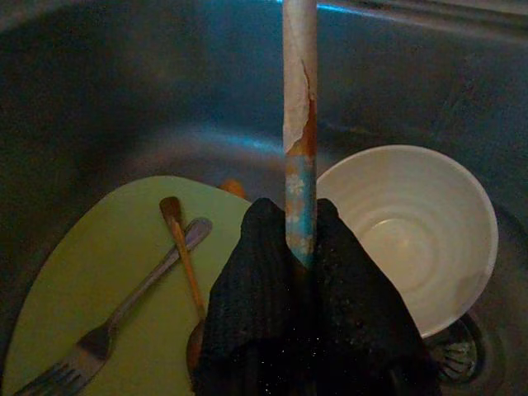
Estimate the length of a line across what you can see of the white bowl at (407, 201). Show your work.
Actual span ≈ 14.0 cm
Edges: (369, 149), (478, 295)
Apparent span = sqrt((478 - 369)^2 + (295 - 149)^2) = 182 px
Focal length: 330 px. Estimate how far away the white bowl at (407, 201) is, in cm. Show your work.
Depth = focal length * actual span / apparent span = 330 * 14.0 / 182 = 25.4 cm
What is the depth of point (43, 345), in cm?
24.1
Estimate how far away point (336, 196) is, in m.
0.30
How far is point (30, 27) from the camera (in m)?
0.23
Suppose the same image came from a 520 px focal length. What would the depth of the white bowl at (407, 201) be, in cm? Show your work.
Depth = focal length * actual span / apparent span = 520 * 14.0 / 182 = 40.0 cm
